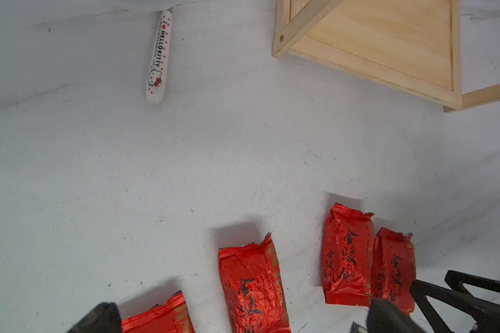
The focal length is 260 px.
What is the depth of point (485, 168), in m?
0.428
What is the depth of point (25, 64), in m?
0.206
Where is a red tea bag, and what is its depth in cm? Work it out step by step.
Position in the image: (248, 264)
Edge pixels: (226, 305), (283, 292)
Apparent size = √((283 - 226)² + (305 - 292)²) = 58 px
Real size ≈ 5.2 cm
Depth = focal length × real size / apparent size = 260 × 5.2 / 58 = 23.3 cm
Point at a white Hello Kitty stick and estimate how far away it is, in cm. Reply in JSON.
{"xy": [158, 66], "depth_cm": 23.5}
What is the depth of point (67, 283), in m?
0.205
